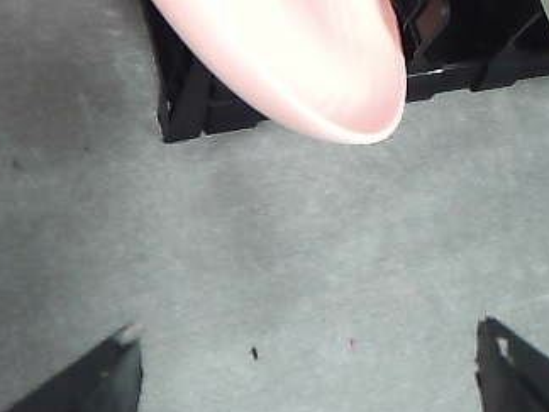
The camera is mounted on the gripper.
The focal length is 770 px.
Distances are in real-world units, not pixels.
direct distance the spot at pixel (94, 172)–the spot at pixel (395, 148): 5.6 inches
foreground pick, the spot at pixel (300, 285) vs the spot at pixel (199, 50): the spot at pixel (199, 50)
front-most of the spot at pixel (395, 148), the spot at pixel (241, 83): the spot at pixel (241, 83)
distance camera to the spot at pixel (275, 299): 13.1 inches
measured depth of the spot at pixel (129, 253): 12.7 inches
